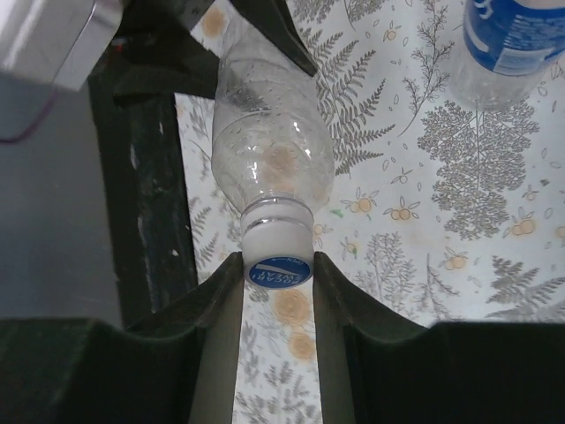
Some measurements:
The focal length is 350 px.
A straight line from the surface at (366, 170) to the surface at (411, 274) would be 103 mm long.
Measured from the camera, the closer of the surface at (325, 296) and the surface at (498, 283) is the surface at (325, 296).
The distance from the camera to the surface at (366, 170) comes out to 325 mm.
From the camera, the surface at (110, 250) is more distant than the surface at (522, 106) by 163 mm.
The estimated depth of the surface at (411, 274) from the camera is 314 mm.
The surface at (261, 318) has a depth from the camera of 370 mm.
